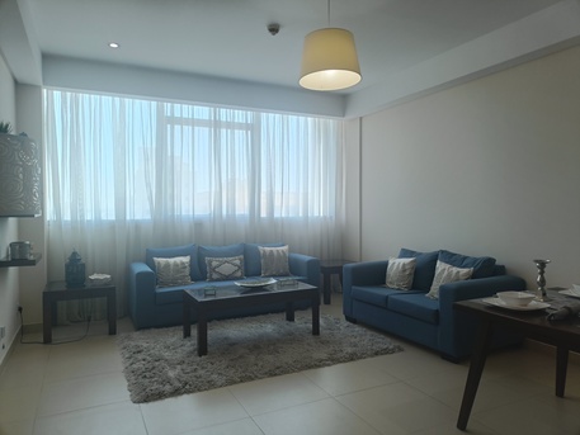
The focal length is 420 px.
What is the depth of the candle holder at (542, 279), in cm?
257.9
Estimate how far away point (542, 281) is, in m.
2.52
